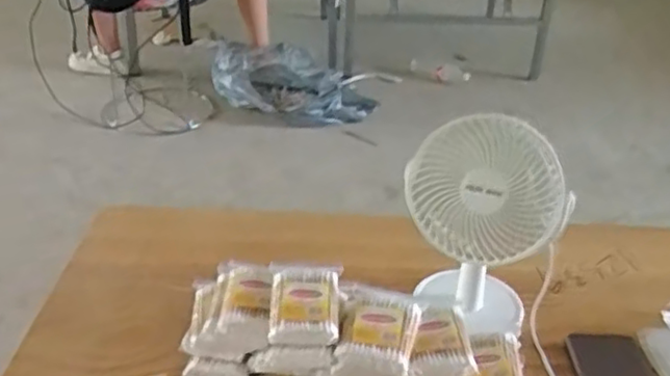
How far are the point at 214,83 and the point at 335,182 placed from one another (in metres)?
0.495

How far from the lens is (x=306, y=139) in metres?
2.125

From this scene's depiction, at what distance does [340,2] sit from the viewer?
233.6 cm

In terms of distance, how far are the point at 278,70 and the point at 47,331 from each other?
5.363ft

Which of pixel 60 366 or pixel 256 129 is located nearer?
pixel 60 366

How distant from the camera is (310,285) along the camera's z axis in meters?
0.592

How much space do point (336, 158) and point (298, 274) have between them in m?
1.515

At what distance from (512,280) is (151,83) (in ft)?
5.691

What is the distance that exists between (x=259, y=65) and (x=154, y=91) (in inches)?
13.36

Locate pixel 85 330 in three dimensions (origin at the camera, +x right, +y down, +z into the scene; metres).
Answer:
(-0.245, 0.140, 0.687)

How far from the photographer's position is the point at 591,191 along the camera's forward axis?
199.7 cm

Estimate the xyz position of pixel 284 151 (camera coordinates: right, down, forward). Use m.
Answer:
(-0.152, -0.112, 2.116)

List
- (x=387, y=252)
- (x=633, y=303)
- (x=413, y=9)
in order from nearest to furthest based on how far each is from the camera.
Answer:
(x=633, y=303), (x=387, y=252), (x=413, y=9)

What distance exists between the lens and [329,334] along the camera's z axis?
0.558 meters

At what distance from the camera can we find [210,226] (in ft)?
2.779

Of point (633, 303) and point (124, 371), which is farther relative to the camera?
point (633, 303)

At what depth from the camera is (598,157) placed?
1988 millimetres

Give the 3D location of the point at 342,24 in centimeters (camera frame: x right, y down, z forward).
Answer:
(2.7, -57.5, 245.8)

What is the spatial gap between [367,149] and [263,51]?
0.469m

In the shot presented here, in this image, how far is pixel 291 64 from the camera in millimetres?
2227

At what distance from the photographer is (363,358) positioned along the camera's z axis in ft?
1.804

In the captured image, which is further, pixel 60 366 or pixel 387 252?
pixel 387 252

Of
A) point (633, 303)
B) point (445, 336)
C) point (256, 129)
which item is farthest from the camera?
point (256, 129)
